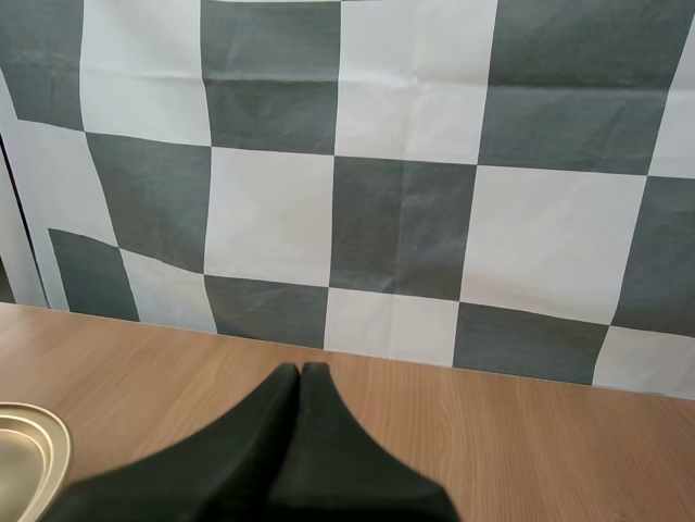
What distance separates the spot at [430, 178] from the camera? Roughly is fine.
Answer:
~463 millimetres
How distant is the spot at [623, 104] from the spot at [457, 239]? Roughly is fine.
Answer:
~200 millimetres
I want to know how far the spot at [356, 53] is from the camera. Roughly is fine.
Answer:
~445 millimetres
